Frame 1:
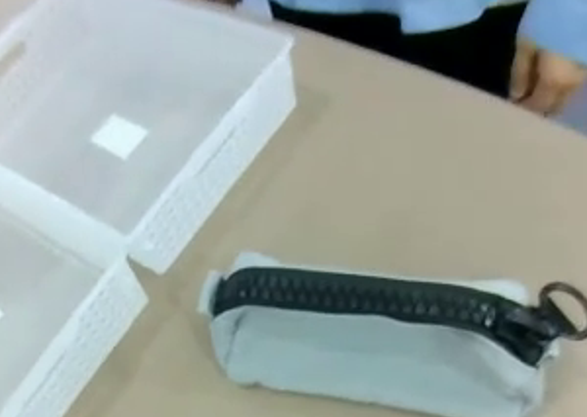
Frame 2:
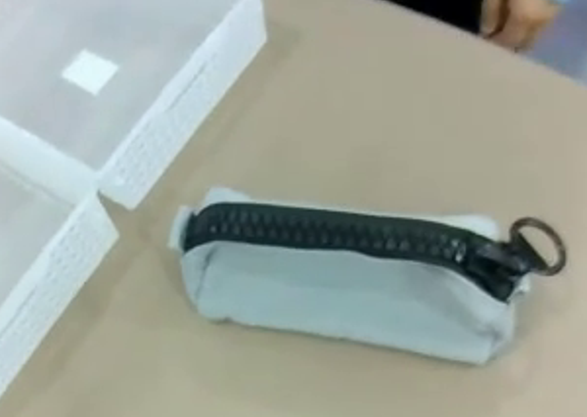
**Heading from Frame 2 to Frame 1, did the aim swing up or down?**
up

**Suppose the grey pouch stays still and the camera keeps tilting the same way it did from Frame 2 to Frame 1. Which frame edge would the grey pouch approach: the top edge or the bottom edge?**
the bottom edge

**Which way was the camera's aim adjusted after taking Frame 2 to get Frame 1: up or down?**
up

